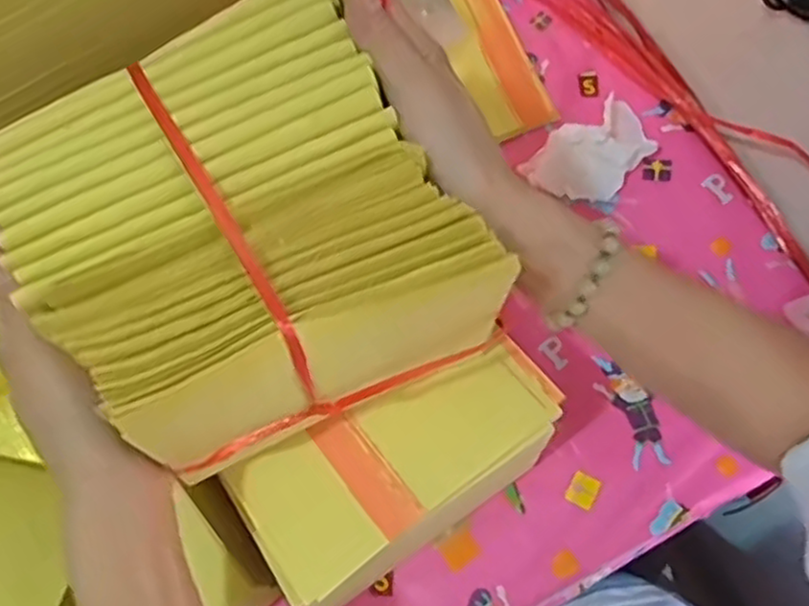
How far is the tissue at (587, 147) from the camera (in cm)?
53.2
